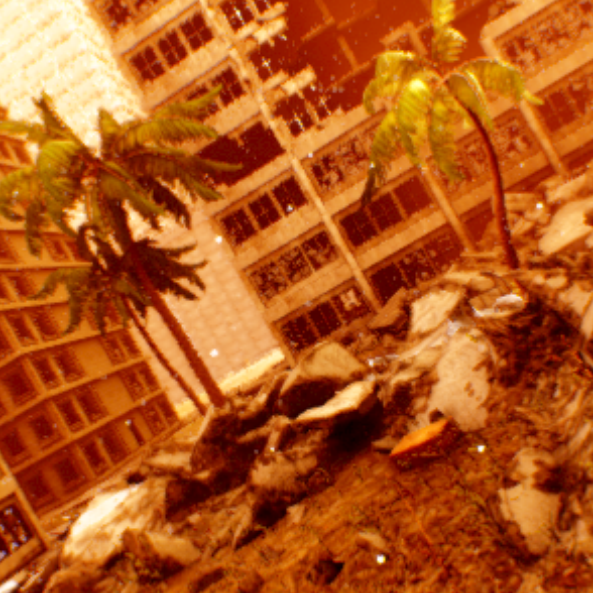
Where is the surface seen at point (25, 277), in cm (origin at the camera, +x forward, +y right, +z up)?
(4502, -1884, 121)

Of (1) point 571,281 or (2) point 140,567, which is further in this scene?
(2) point 140,567

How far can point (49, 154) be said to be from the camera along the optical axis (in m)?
17.9

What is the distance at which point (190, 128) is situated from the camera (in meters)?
18.9

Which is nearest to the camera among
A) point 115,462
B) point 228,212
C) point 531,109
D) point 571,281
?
point 571,281

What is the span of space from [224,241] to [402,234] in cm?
861

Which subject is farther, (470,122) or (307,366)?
(470,122)

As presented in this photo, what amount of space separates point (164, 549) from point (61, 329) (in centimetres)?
4046

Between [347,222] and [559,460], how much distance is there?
36895 mm

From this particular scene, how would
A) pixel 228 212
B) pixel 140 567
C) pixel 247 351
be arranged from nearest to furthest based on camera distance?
pixel 140 567
pixel 228 212
pixel 247 351

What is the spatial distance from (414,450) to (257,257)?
26384 mm

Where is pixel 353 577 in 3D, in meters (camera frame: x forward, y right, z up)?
(4.61, 0.42, -2.06)

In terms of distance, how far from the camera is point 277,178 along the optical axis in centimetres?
3136

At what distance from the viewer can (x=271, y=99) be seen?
31219mm

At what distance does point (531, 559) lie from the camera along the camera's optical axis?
372 centimetres

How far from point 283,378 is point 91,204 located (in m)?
14.4

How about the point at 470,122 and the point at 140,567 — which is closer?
the point at 140,567

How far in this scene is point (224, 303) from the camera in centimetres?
7882

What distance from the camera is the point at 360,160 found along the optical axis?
4083 cm

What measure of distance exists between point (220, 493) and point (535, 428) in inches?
232

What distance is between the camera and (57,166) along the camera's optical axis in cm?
1887

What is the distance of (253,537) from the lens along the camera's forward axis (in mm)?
6784

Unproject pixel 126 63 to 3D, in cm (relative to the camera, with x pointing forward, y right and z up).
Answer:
(3225, -835, 1132)
